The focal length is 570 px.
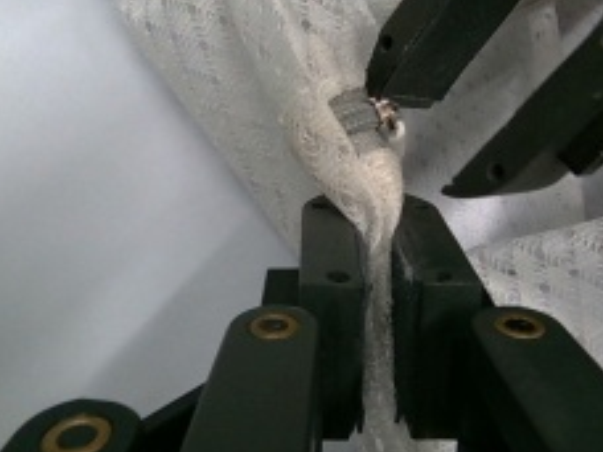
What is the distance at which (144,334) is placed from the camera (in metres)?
0.12

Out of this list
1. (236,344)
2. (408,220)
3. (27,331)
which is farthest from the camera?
(27,331)

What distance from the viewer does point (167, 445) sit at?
6.0 centimetres

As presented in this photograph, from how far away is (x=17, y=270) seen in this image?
4.74 inches

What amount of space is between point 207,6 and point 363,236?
0.06 meters

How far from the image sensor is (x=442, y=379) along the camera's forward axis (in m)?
0.07

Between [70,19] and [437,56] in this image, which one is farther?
[70,19]

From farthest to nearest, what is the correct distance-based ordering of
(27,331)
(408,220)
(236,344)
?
(27,331) > (408,220) > (236,344)

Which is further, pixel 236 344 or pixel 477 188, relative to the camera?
pixel 477 188

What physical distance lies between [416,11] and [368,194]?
3.4 centimetres

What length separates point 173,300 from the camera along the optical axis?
123 mm

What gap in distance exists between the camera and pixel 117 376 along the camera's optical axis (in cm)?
11.6

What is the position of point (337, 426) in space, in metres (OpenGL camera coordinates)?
(0.005, -0.025, -0.071)

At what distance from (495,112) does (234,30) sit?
7.7 cm

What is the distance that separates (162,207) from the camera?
0.13m

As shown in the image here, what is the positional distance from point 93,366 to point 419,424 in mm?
72

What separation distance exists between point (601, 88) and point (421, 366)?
2.03 inches

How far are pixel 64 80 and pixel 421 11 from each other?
0.09 metres

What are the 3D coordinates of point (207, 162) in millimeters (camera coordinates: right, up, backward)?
(-22, 15, -136)

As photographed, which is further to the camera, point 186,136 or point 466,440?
point 186,136

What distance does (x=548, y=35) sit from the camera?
0.16m

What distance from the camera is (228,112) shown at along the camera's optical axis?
0.11m

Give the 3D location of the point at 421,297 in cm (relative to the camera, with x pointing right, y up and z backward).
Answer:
(1.4, -0.8, -6.6)
